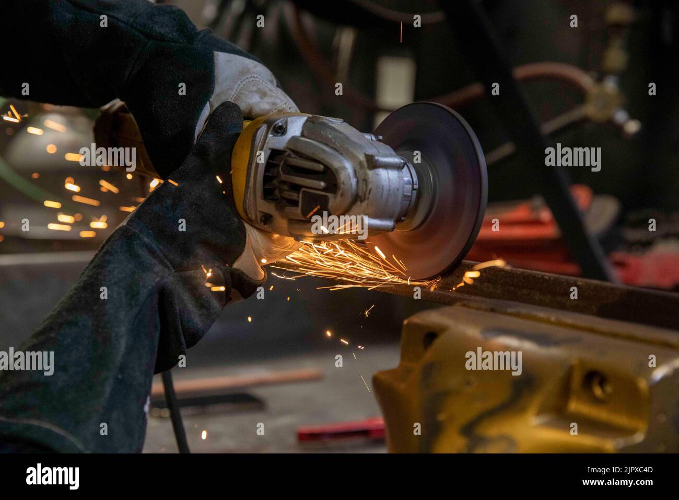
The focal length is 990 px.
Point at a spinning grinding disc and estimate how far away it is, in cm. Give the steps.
Pixel: (436, 188)
Edges: (436, 103), (436, 276)
Size in the image = 276 − 103 = 173 px
Actual size ≈ 11.7 cm
Depth = focal length × actual size ÷ size in the image = 990 × 11.7 ÷ 173 = 67.0 cm
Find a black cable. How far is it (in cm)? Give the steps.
Pixel: (175, 413)
Edges: (165, 371), (185, 452)
Size in the image = √((185 − 165)² + (452 − 371)²) = 83 px
Actual size ≈ 6.9 cm
Depth = focal length × actual size ÷ size in the image = 990 × 6.9 ÷ 83 = 82.3 cm
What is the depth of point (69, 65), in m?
0.691
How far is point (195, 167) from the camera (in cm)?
63.7
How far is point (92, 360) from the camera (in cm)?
56.0
